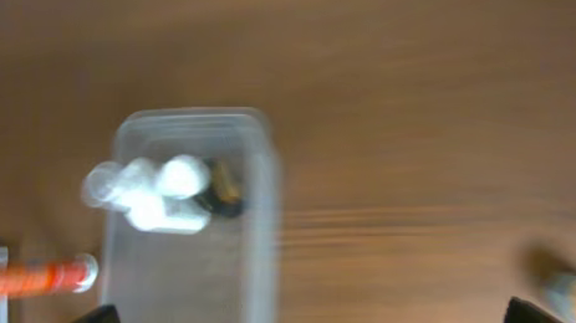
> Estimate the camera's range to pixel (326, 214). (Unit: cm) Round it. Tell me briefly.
About 40 cm from the camera.
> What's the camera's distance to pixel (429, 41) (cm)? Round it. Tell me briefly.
It's 41 cm away.
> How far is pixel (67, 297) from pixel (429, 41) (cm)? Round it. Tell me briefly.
Around 48 cm.
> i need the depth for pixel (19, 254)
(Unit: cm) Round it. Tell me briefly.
Close to 47 cm.
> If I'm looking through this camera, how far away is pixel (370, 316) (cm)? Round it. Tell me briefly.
Looks like 37 cm.
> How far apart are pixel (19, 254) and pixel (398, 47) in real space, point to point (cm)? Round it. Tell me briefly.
Roughly 49 cm in a straight line.
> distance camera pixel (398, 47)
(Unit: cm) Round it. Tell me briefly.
Pixel (398, 47) sits about 42 cm away.
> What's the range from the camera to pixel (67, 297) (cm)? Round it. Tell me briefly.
It's 45 cm away.
